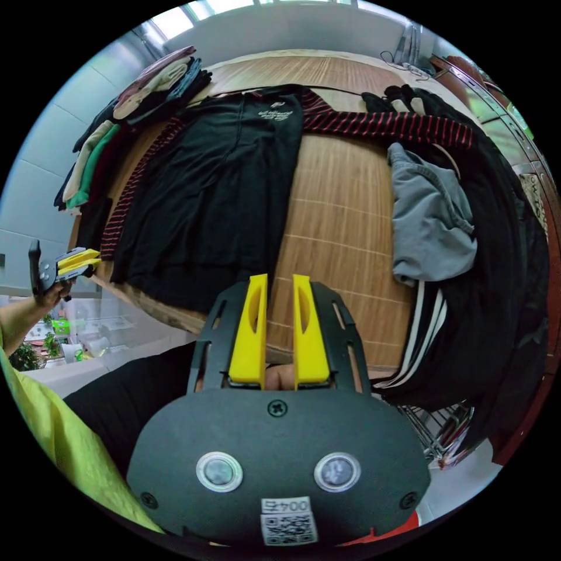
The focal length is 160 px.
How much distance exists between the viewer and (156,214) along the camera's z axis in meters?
0.266

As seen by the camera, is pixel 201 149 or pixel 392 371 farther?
pixel 201 149

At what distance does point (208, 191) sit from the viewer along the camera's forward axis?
248 millimetres

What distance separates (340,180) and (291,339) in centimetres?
25.6

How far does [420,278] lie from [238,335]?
23.4cm

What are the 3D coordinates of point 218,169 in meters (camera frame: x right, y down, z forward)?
(-0.120, -0.216, 0.250)

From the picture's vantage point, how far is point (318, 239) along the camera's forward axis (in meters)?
0.221

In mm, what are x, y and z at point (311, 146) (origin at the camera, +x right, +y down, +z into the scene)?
(53, -253, 235)

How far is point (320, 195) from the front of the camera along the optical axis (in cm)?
22.6

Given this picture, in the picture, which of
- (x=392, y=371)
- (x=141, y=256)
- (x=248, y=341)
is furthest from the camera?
(x=141, y=256)

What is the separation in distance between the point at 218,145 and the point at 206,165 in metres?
0.062

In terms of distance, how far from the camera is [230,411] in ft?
0.142

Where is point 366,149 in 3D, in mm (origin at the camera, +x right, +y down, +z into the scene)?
(159, -252, 221)

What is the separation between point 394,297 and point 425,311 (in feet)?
0.181

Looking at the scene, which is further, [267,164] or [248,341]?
[267,164]

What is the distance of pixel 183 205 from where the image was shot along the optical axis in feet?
0.840

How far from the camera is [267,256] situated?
0.222m

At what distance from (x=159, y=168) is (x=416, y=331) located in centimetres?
62.7

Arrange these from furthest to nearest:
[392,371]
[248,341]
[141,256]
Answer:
[141,256]
[392,371]
[248,341]

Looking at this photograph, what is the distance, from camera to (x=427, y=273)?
170 millimetres

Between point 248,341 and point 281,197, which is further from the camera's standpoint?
point 281,197

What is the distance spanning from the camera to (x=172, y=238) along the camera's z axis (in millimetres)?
251

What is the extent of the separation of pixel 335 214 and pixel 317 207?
28mm
